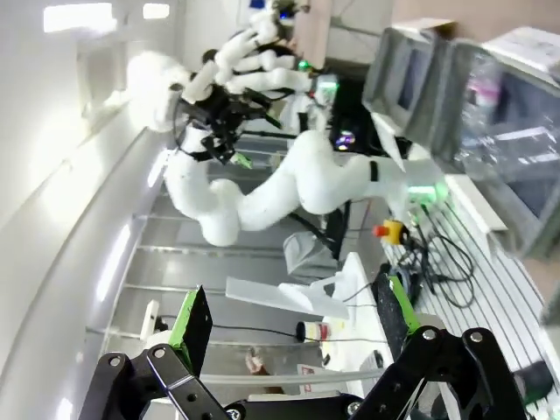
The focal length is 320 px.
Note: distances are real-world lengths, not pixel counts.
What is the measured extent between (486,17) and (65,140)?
2501mm

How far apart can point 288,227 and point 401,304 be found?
3779mm

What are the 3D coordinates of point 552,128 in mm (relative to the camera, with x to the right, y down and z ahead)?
(352, -115, 298)

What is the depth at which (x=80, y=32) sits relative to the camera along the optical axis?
1806 millimetres

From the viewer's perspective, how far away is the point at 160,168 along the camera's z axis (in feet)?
14.497

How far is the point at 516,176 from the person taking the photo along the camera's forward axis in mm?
369

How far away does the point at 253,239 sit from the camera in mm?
3680

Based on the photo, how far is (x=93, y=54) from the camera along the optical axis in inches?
82.71

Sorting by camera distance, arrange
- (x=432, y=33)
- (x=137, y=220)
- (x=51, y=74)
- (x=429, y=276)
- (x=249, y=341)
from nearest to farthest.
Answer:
(x=432, y=33) < (x=429, y=276) < (x=51, y=74) < (x=249, y=341) < (x=137, y=220)

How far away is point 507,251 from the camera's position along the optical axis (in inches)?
12.13

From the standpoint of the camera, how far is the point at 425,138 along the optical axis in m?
0.522

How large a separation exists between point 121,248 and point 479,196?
3.425m

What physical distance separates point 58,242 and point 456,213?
2.370 meters

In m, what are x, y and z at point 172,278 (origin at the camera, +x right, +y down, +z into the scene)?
(-1.147, 0.647, 3.092)

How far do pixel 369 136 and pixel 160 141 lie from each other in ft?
11.119

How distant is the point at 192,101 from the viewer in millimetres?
508

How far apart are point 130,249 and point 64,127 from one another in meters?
1.696

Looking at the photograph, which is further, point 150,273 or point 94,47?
point 150,273

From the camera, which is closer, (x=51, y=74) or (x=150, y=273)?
(x=51, y=74)

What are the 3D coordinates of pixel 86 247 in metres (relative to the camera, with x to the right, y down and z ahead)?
(-1.698, 0.269, 2.353)

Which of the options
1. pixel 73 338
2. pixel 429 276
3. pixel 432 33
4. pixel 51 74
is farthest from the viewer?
pixel 73 338

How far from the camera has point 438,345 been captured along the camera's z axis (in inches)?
3.65

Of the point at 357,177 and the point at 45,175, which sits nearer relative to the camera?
the point at 357,177
